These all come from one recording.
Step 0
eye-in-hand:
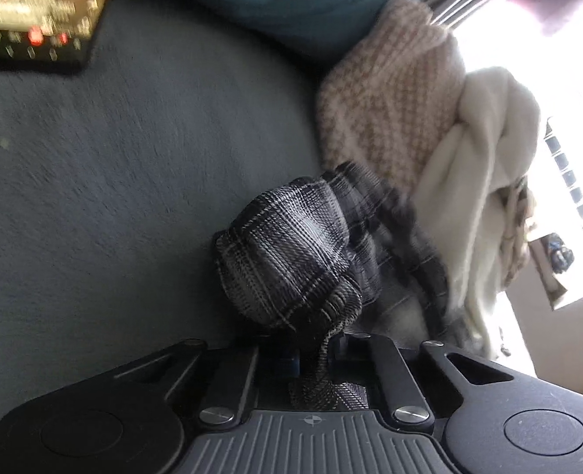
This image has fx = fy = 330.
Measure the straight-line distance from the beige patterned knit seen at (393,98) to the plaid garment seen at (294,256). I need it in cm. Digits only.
28.2

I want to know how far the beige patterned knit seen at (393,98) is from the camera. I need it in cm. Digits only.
32.2

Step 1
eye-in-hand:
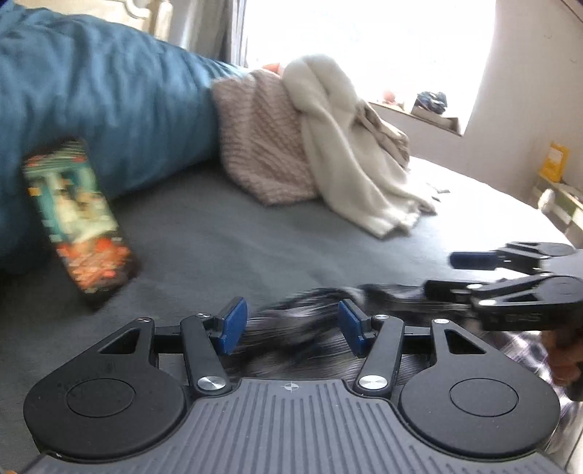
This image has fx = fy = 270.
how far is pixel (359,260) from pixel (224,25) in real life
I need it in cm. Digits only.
142.7

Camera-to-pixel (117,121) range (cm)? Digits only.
24.2

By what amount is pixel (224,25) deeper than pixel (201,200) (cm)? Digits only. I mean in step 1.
69.4

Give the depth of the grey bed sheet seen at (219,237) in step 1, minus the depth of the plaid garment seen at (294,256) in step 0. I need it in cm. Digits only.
19.7

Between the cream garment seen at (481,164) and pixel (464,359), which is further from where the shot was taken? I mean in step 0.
cream garment seen at (481,164)

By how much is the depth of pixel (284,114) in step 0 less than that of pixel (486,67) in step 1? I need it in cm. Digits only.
82.8

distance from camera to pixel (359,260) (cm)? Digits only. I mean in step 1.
33.0

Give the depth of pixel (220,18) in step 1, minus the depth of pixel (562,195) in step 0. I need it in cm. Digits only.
-55.8

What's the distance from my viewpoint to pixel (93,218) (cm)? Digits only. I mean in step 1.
20.9

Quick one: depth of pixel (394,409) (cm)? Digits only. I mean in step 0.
6.1

